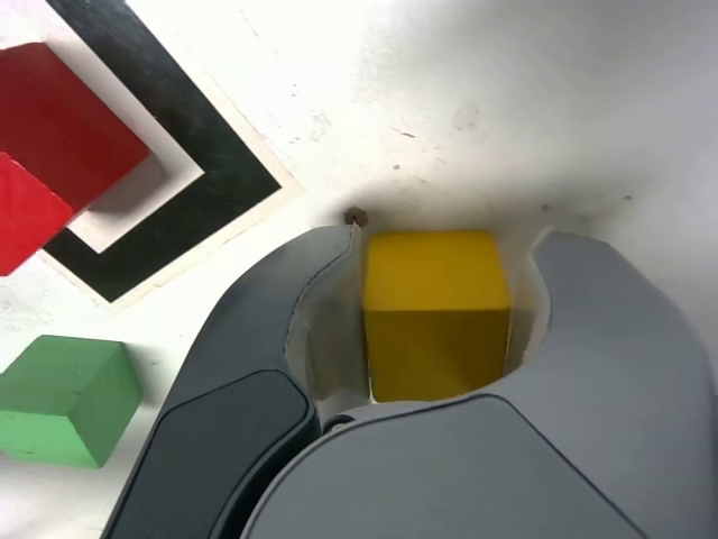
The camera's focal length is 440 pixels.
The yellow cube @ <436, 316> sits 11.6 cm from the camera.
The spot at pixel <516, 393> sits 6.2 cm from the camera.
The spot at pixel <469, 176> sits 13.6 cm from the camera.
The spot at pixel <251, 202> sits 14.9 cm from the camera.
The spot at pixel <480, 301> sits 11.6 cm from the camera.
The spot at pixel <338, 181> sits 14.1 cm from the camera.
